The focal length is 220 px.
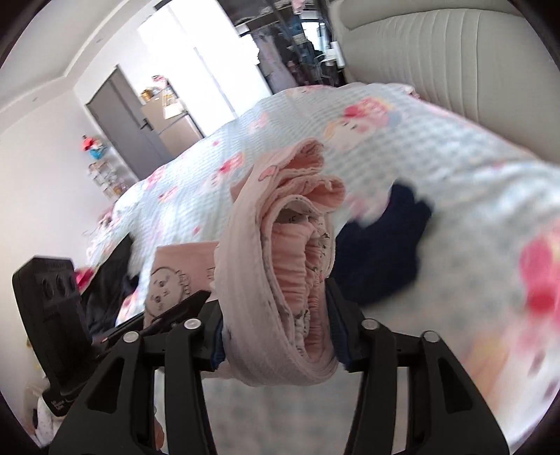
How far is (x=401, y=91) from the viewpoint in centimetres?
44.5

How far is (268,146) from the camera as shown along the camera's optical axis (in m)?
0.72

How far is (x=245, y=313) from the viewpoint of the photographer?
0.07 meters

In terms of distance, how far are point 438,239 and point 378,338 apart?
0.17 m

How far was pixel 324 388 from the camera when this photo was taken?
0.553 ft

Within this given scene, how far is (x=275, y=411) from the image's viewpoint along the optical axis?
17.7cm

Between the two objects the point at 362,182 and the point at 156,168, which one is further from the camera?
the point at 156,168

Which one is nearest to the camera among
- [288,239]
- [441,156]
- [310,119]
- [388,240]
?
[288,239]

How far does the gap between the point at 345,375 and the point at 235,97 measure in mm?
2076

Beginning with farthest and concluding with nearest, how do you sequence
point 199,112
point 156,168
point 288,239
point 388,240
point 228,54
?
point 156,168
point 199,112
point 228,54
point 388,240
point 288,239

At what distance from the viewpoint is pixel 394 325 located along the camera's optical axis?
0.16 m

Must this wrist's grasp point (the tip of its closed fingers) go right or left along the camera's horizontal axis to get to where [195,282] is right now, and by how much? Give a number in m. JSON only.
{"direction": "left", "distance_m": 0.061}

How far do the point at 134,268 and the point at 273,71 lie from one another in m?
1.85

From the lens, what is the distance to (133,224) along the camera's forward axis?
0.91 metres

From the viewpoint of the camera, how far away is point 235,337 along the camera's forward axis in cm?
7.7

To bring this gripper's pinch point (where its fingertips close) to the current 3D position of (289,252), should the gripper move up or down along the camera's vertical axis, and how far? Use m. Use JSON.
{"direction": "up", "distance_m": 0.026}

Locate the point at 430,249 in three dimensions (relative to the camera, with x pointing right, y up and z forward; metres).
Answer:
(0.148, -0.021, 0.172)

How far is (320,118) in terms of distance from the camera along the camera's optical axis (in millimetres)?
574

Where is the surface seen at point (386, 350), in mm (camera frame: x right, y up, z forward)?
(38, -43, 60)

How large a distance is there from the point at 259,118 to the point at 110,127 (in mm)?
2755

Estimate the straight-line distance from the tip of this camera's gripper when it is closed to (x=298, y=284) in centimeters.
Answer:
4.3

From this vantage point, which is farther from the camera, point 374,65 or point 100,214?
point 100,214

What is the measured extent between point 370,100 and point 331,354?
0.61m

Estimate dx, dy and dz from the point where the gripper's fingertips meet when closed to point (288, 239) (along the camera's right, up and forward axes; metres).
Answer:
(0.003, 0.032, -0.037)

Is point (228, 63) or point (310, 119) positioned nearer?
point (310, 119)

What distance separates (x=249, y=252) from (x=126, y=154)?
11.181ft

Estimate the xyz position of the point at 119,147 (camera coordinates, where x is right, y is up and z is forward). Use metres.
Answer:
(-2.318, 1.170, 2.343)
